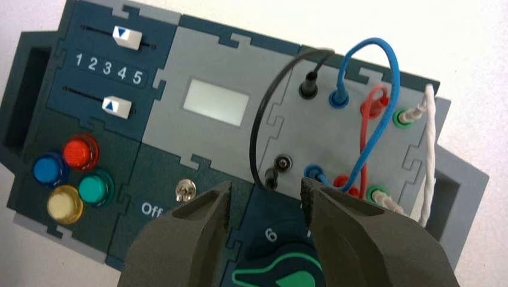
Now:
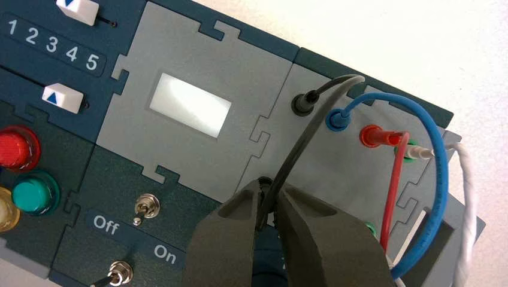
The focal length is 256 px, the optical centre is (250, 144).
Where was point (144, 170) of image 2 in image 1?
[181, 159]
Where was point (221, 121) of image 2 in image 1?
[242, 112]
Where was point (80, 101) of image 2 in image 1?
[129, 108]
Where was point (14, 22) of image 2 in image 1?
[80, 55]
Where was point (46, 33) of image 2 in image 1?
[103, 60]
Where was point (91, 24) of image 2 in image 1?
[137, 48]
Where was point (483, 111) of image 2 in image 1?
[482, 88]
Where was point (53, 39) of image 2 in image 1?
[108, 64]
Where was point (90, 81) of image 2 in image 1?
[136, 92]
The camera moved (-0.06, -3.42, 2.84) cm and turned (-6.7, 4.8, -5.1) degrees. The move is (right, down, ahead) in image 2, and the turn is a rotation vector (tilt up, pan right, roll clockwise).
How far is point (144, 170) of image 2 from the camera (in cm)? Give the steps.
In image 1: (181, 159)
Lens distortion: small
With the camera's turn undone = (181, 159) rotated by (6.7, -4.8, 5.1) degrees = (158, 122)
Shift in y = 122 − 170 = -48 px
Pixels from centre = 122 − 144 = -22 px
Depth = (focal length × move down − pixels from centre × move ahead) / shift = (256 × (-3.42) − (-22) × 2.84) / (-48) = (-875.52 − (-62.48)) / (-48) = -813.04 / (-48) = 16.9 cm
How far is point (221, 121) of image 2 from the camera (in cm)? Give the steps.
In image 1: (242, 112)
Lens distortion: small
With the camera's turn undone = (242, 112) rotated by (6.7, -4.8, 5.1) degrees = (224, 79)
Shift in y = 79 − 121 = -42 px
Pixels from centre = 79 − 144 = -65 px
Depth = (focal length × move down − pixels from centre × move ahead) / shift = (256 × (-3.42) − (-65) × 2.84) / (-42) = (-875.52 − (-184.6)) / (-42) = -690.92 / (-42) = 16.5 cm
